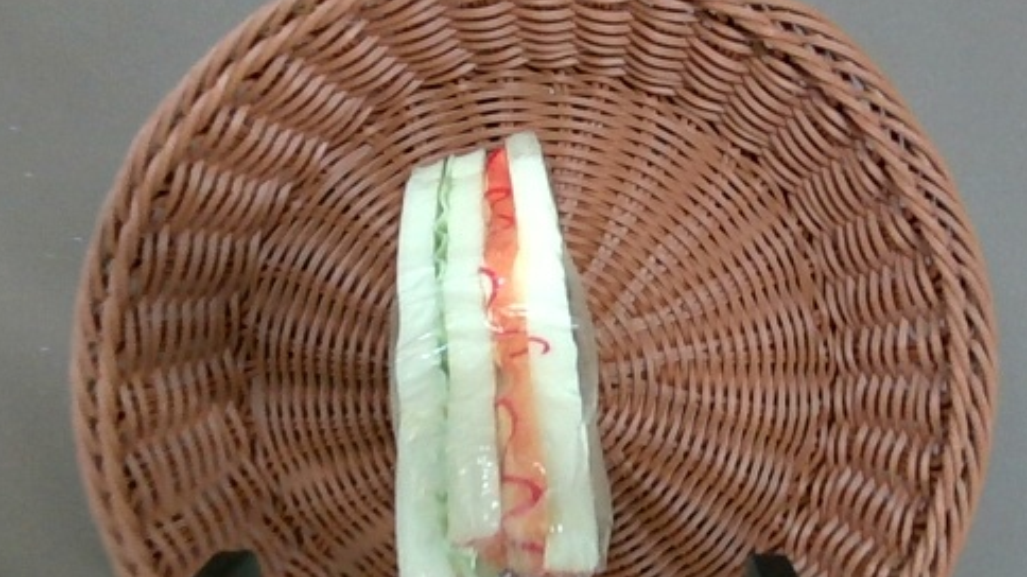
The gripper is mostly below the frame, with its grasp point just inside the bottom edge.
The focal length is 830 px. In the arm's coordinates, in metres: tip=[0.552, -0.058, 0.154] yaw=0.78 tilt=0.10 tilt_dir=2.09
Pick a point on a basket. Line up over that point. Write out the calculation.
Basket: pixel (820, 166)
Going straight down, the gripper lands at: (514, 521)
Error right in the image ~ 0.103 m
Error up in the image ~ 0.090 m
Image right, in the arm's axes = (cos(yaw), sin(yaw)) = (cos(0.78), sin(0.78)) = (0.711, 0.703)
Image up, in the arm's axes = (-sin(yaw), cos(yaw)) = (-0.703, 0.711)
Move = error right * image right + error up * image up = 0.103 * (0.711, 0.703) + 0.090 * (-0.703, 0.711) = (0.010, 0.136) m
Target = tip + move = (0.552, -0.058) + (0.010, 0.136) = (0.562, 0.078) m
Distance to move = sqrt(0.010**2 + 0.136**2) = 0.136 m
Lined up already (within 0.02 m)? 0.136 >= 0.02, so no
